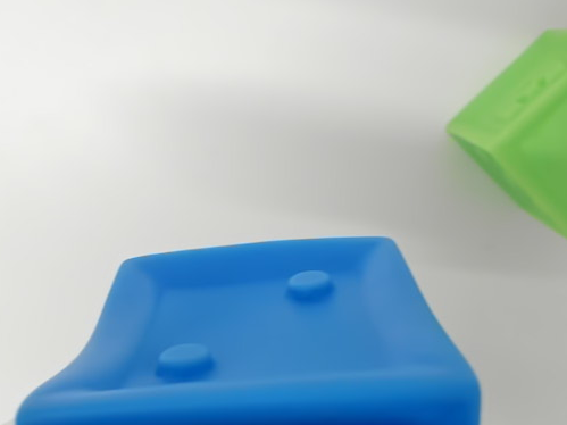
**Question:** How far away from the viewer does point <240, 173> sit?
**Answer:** The depth is 252 millimeters.

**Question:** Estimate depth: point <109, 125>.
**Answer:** Point <109, 125> sits about 246 millimeters away.

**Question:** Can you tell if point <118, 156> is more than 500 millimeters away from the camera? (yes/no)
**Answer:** No

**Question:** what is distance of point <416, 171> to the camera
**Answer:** Roughly 253 millimeters from the viewpoint.

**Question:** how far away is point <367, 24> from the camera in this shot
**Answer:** I'd estimate 237 millimeters.

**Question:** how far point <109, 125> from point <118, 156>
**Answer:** Straight line: 13 millimeters.

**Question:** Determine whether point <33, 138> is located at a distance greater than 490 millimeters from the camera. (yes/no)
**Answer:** No

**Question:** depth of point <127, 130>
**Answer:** Around 247 millimeters.

